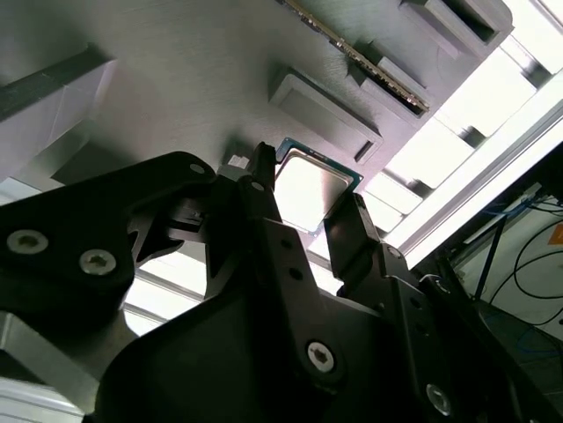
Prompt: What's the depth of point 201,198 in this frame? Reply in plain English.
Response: About 0.107 m.

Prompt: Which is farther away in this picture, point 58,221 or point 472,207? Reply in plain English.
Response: Point 472,207.

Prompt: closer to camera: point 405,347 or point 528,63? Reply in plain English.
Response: That would be point 405,347.

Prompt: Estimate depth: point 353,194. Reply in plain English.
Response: About 0.148 m.

